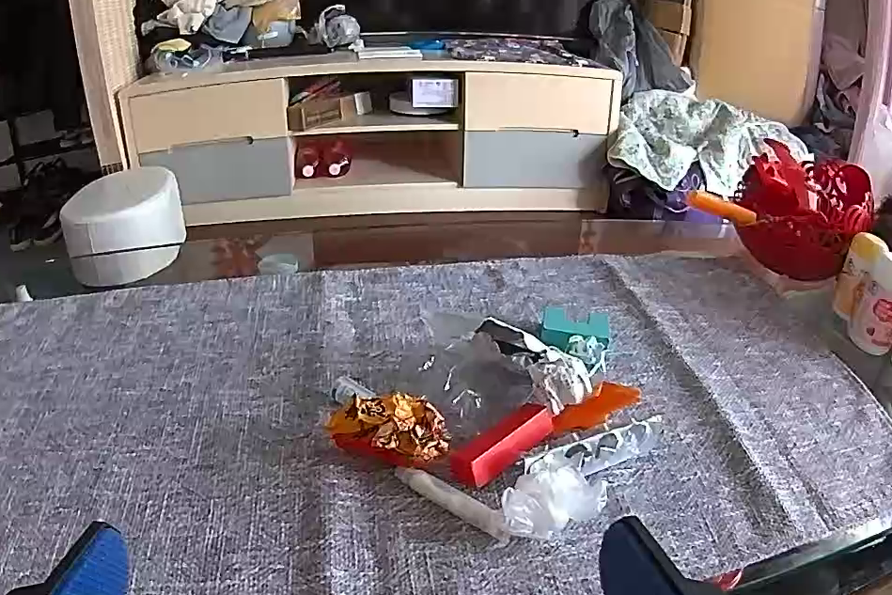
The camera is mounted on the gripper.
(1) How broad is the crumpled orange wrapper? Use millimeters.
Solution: around 38mm
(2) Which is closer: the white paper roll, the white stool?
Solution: the white paper roll
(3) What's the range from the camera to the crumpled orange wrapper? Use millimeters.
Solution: around 342mm
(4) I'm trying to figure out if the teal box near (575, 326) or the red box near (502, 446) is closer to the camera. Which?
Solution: the red box
